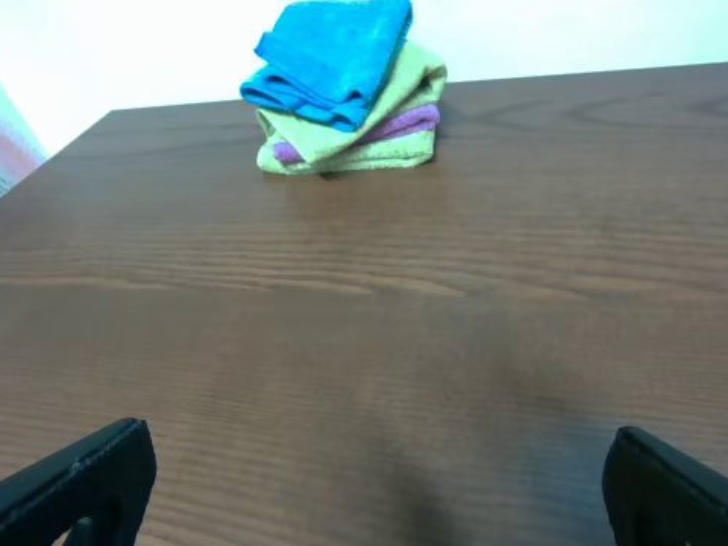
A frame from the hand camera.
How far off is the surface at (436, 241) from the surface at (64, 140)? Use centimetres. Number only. 69.9
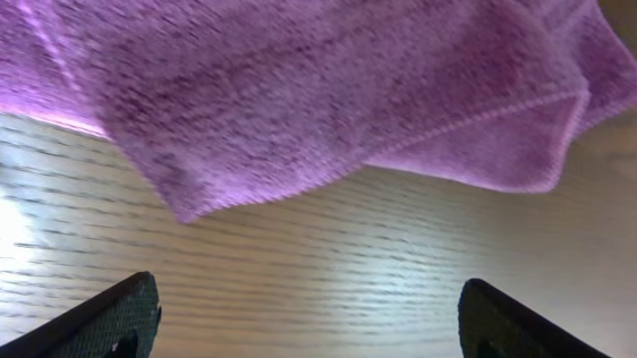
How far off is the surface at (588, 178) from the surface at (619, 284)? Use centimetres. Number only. 15.3
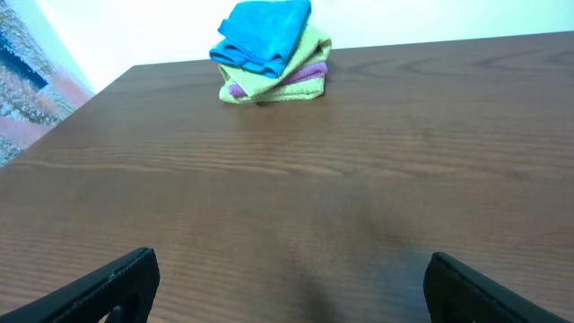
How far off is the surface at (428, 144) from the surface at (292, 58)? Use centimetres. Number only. 22.0
